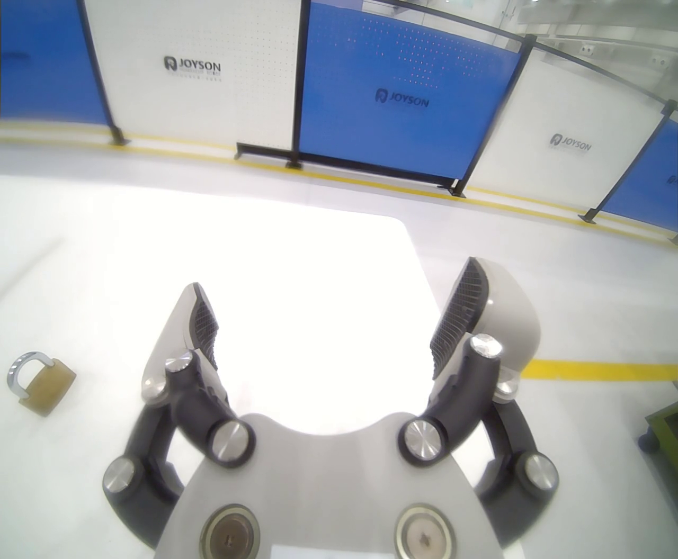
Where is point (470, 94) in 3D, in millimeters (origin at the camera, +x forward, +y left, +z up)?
(1765, -978, 1260)

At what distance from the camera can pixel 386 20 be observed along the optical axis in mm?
1499

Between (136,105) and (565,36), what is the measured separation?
3093 millimetres

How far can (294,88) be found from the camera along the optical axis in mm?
1747

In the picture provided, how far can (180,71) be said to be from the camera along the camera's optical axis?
1662mm

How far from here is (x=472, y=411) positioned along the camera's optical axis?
2.63 inches

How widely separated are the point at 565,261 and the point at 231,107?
2750mm

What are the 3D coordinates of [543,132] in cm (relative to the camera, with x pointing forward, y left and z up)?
(193.6, -168.3, 110.3)

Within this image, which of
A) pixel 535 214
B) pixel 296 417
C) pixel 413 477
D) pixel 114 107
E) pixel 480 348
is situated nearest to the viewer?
pixel 413 477

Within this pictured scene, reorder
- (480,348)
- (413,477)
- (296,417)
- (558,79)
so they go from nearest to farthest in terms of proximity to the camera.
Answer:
1. (413,477)
2. (480,348)
3. (296,417)
4. (558,79)

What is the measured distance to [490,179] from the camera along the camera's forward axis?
224.9 centimetres

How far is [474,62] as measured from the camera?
5.371 ft

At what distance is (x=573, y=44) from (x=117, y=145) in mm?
3452

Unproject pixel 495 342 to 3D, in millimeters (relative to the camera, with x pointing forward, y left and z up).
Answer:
(78, -50, -23)

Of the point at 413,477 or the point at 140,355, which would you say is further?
the point at 140,355

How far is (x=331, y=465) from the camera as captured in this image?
0.053 m

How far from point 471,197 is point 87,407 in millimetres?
2692

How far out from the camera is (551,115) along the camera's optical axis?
6.061 ft

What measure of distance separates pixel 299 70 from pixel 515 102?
1.600 meters

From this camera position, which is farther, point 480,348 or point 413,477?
point 480,348

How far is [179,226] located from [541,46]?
2.475 metres

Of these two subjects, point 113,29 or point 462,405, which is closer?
point 462,405

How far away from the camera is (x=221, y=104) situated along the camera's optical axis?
181.5 centimetres
